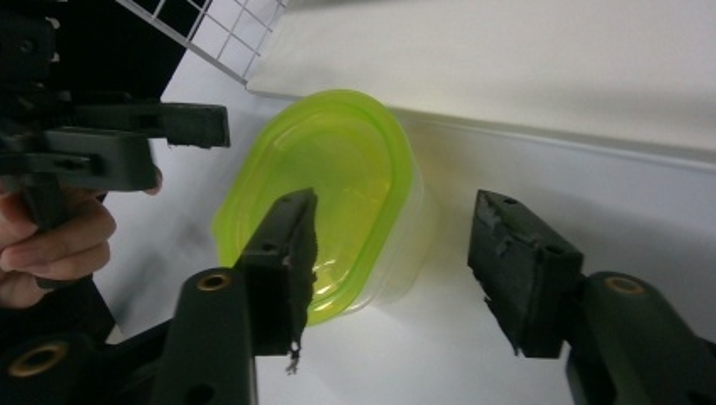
How far back from the lens is the yellow-green lidded container @ (330, 184)?
~15.9 centimeters
How far back from the lens is pixel (24, 103)?
~18.7 centimeters
How far back from the lens is pixel (681, 218)?
~12.7 centimeters
